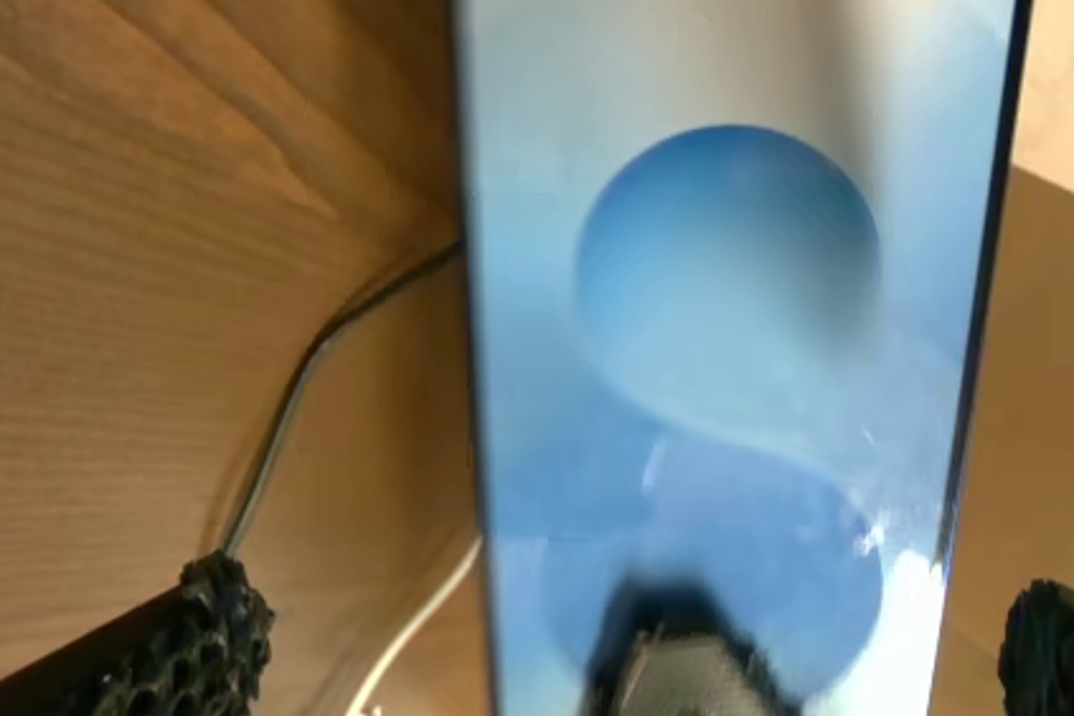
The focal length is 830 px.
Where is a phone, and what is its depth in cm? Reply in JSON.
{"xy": [740, 67], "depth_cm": 10.6}
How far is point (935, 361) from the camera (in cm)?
12.1
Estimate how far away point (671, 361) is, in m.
0.120
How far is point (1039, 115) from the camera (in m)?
0.707
